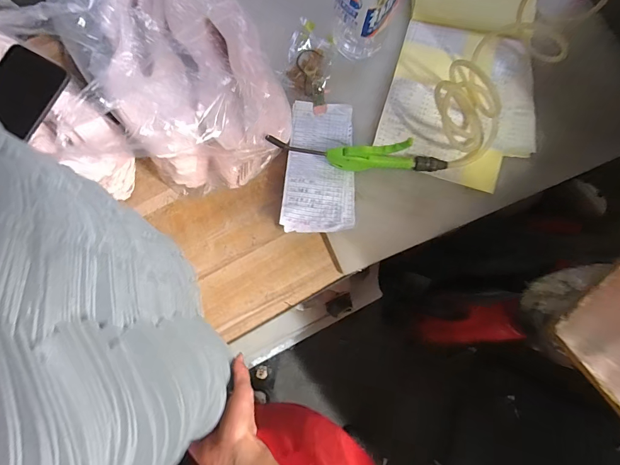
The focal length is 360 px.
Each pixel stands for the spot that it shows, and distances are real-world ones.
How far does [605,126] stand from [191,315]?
69.0 centimetres

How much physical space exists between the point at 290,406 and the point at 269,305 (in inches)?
14.08

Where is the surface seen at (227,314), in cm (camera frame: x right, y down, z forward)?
(-11.9, 11.8, 52.1)

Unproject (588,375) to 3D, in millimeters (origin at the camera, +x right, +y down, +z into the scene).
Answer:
(256, 131, 336)

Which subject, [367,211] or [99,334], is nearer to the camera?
[99,334]

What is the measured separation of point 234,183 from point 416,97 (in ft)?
1.027

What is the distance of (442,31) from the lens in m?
0.570

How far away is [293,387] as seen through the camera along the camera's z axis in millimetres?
1129

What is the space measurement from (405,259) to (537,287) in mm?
266

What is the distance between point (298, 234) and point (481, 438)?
132.9cm

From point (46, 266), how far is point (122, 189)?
1.090ft

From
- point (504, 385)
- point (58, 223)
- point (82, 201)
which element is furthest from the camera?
point (504, 385)

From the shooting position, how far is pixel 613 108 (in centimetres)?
56.1

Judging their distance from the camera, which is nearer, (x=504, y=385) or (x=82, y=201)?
(x=82, y=201)

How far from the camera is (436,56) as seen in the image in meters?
0.557

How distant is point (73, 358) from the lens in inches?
8.30

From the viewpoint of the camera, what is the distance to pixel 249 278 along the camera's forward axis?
1.751ft

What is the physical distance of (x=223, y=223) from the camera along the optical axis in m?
0.544

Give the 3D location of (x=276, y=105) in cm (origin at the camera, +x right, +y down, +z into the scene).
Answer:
(-4.4, -16.8, 46.7)

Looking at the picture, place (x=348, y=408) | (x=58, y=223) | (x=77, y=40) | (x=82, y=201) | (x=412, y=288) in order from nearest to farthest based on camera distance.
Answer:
(x=58, y=223)
(x=82, y=201)
(x=77, y=40)
(x=412, y=288)
(x=348, y=408)

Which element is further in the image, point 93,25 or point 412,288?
point 412,288

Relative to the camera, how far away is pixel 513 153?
0.541 metres

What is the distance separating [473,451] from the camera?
1394 millimetres
